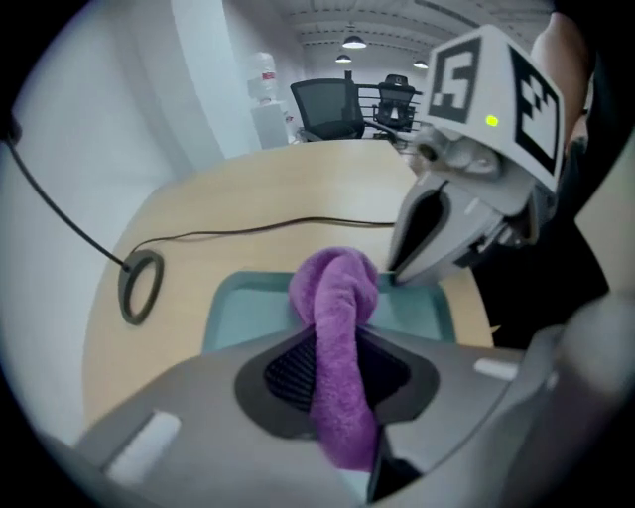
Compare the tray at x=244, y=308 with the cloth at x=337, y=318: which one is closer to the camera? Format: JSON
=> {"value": "cloth"}
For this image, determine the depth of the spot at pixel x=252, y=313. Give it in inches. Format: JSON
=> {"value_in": 5.4}
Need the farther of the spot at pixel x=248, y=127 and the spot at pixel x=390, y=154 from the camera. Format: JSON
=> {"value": "spot at pixel x=248, y=127"}
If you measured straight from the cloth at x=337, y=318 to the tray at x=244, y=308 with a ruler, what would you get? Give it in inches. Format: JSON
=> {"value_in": 4.2}
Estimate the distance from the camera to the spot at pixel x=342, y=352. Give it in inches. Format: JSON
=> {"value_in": 2.9}
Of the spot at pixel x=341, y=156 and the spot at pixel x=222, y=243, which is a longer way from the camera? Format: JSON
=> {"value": "spot at pixel x=341, y=156"}
